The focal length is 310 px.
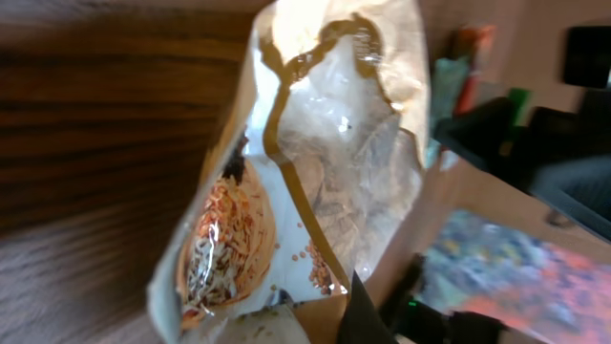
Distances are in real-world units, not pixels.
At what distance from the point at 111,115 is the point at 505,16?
26.76 inches

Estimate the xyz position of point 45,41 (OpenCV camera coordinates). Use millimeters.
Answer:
(-56, -28, 66)

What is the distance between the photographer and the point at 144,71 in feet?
0.28

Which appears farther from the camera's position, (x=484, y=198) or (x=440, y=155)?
(x=484, y=198)

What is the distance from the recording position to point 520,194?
33.78 inches

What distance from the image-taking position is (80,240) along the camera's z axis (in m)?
0.09

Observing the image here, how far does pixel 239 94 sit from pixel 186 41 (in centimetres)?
2.4

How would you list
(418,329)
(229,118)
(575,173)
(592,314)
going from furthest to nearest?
(592,314) > (418,329) > (575,173) > (229,118)

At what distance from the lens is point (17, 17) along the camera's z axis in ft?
0.20

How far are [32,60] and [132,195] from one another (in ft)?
0.14

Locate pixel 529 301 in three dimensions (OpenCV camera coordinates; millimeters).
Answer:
(684, 394, 941)

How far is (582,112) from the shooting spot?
218mm

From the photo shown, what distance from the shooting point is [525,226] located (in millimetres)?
874

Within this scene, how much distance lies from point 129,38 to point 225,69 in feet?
0.11

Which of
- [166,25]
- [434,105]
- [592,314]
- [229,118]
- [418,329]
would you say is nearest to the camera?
[166,25]

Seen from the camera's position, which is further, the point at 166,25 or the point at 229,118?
the point at 229,118

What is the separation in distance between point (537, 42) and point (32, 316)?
3.321ft

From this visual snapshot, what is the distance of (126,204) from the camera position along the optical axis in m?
0.09

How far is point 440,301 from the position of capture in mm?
1112

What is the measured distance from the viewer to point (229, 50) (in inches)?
4.13

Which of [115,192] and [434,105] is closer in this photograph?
[115,192]

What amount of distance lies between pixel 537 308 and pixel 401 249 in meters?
0.78

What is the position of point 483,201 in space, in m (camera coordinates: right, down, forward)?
(0.531, 0.085, 0.923)
